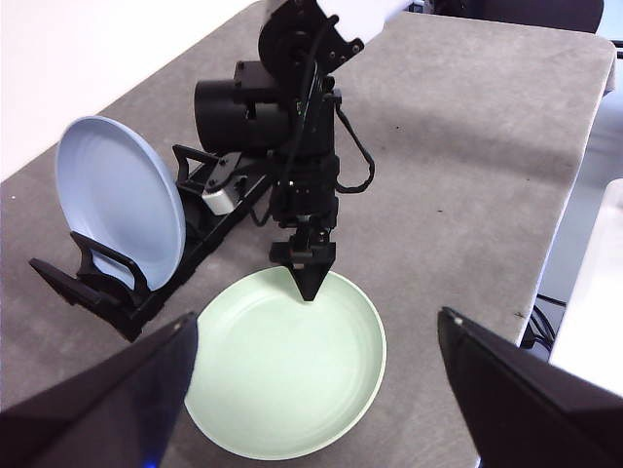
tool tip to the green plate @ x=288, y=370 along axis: 10 inches.
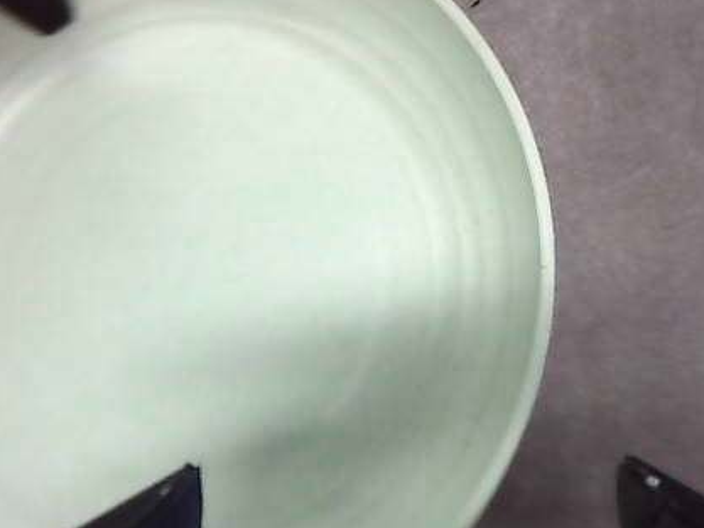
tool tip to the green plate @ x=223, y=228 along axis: 4 inches.
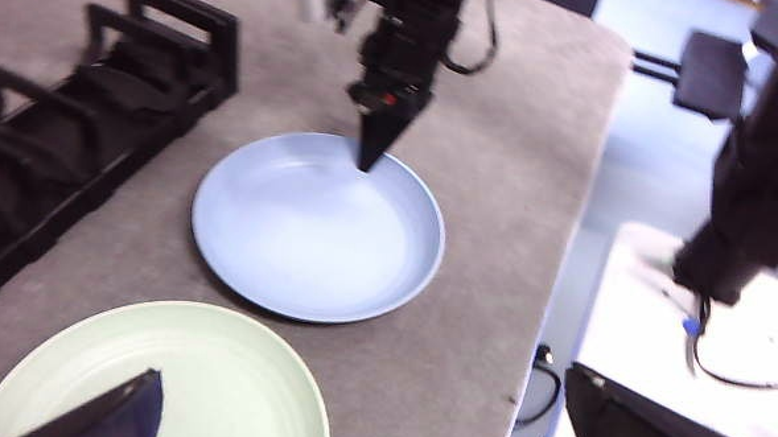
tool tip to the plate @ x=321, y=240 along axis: 14 inches.
